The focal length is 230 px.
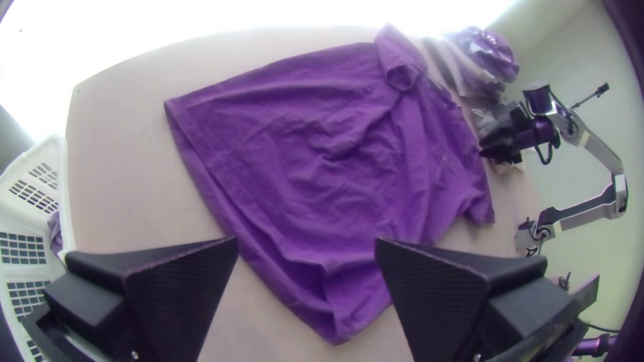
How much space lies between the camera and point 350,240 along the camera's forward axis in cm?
30.7

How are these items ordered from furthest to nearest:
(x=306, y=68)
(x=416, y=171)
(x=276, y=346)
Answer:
(x=306, y=68)
(x=416, y=171)
(x=276, y=346)

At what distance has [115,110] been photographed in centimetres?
27.2

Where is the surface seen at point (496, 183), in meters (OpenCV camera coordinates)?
(0.490, -0.006, 0.448)

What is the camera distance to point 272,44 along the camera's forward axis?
1.236 ft

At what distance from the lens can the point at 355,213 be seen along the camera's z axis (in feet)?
1.063

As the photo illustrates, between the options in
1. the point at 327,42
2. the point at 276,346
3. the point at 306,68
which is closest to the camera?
the point at 276,346

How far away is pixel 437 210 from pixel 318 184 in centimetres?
21.1

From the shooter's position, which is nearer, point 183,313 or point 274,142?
point 183,313

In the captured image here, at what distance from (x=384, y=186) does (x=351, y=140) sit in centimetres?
8.8

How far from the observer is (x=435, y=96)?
0.422 metres

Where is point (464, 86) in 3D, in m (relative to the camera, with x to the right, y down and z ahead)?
(0.420, -0.262, 0.466)

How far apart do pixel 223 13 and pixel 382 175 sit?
468 mm

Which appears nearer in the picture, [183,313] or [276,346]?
[183,313]

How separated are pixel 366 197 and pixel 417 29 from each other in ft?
2.025

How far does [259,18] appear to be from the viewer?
1.286 feet

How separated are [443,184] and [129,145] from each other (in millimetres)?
532

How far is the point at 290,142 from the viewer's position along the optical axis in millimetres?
323

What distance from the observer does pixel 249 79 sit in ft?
1.115

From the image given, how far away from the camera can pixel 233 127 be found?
1.020ft

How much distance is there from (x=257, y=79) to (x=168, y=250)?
34.1 cm

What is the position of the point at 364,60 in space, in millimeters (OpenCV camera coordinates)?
(119, -254, 411)

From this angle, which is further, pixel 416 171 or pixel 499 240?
pixel 499 240
